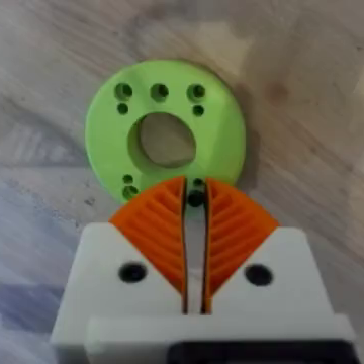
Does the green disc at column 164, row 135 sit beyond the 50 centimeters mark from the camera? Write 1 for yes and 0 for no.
0
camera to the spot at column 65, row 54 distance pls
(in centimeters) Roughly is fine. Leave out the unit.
21
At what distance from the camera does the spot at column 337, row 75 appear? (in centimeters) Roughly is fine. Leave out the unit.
19
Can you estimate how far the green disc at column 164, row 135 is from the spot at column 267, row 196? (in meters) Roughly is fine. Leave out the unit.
0.07
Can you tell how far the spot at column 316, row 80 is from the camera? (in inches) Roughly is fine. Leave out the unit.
8
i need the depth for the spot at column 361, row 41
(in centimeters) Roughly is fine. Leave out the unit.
18
